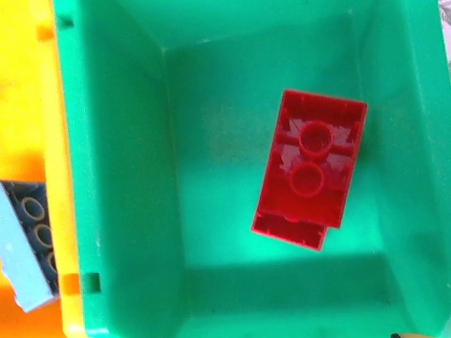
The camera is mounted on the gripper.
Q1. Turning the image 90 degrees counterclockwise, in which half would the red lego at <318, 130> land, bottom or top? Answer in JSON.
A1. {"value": "top"}

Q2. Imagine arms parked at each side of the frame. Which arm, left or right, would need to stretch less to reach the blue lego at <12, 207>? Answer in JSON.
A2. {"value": "left"}

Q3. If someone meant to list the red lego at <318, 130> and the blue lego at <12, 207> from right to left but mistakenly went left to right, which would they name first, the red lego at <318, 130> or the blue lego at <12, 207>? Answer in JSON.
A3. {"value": "the blue lego"}

